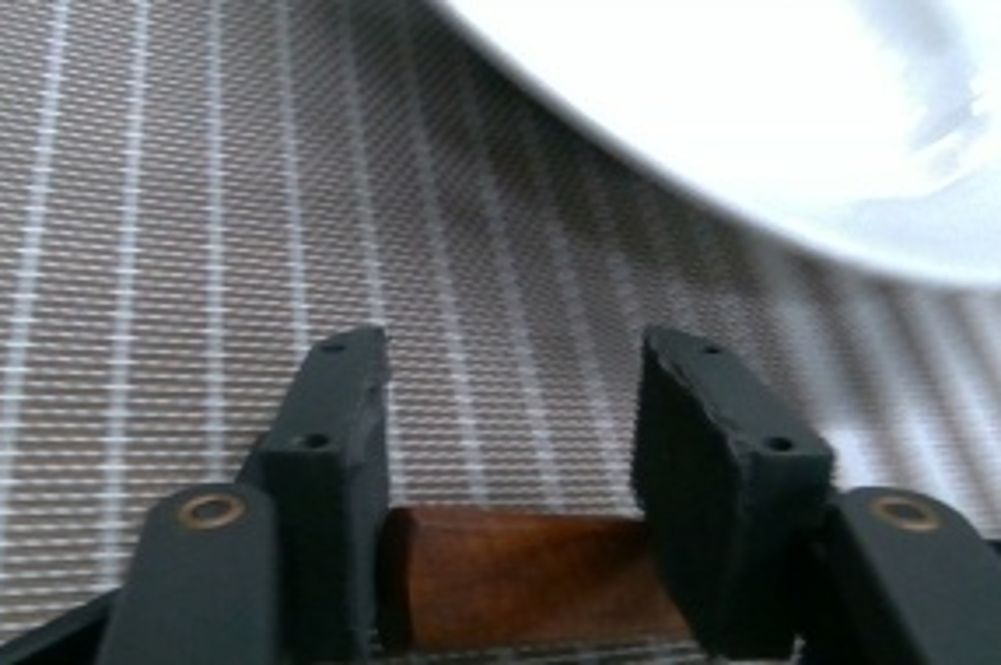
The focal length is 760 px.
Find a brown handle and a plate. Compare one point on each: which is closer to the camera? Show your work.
Brown handle: pixel (498, 579), depth: about 8.8 cm
Plate: pixel (880, 113), depth: about 19.8 cm
Comparison: 8.8 < 19.8
Closer to the camera: brown handle
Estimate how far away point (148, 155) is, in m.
0.12
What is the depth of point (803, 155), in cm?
18.3
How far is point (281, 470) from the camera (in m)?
0.07
